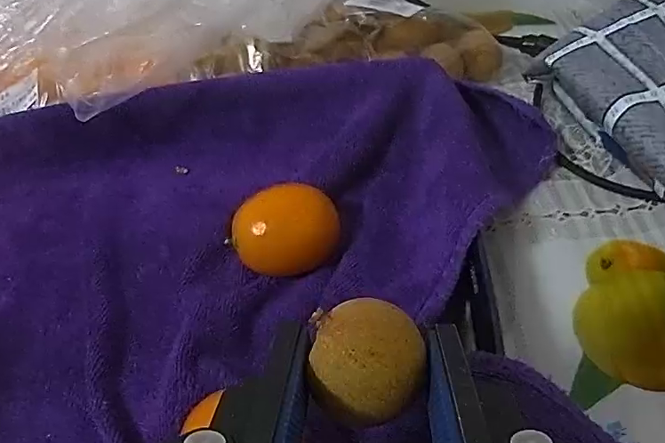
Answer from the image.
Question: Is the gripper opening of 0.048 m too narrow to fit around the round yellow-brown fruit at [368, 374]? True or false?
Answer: false

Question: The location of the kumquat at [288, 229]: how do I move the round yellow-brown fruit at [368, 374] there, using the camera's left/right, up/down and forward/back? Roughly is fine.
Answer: left by 0.03 m, up by 0.02 m, forward by 0.08 m

